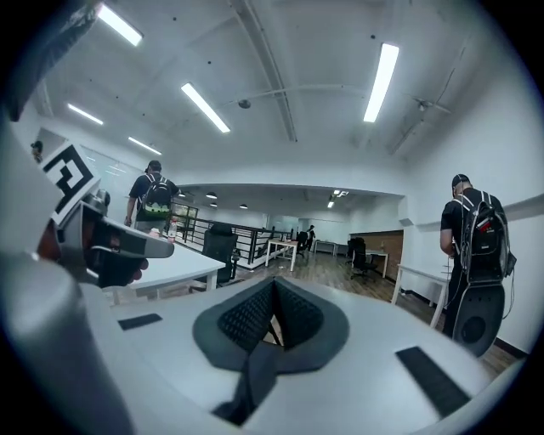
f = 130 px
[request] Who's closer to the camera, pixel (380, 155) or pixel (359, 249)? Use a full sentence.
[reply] Measured from the camera, the closer of pixel (380, 155) and pixel (359, 249) is pixel (380, 155).
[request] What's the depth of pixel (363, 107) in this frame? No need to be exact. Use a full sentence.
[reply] The z-distance from the camera to pixel (363, 107) is 1.7 m.
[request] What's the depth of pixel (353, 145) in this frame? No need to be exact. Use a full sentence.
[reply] The depth at pixel (353, 145) is 2.7 m.
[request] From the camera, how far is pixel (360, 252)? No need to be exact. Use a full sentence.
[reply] Pixel (360, 252) sits 3.1 m from the camera.
